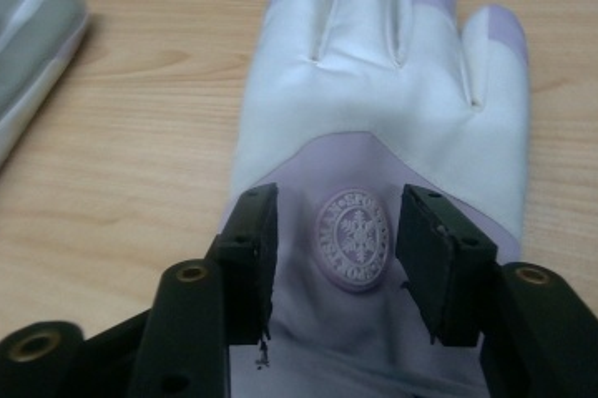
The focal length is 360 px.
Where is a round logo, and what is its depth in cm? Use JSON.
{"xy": [351, 241], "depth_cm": 10.1}
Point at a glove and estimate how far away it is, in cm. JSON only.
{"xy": [386, 103], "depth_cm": 10.7}
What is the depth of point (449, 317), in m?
0.070
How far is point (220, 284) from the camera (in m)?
0.065
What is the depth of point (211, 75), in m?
0.186
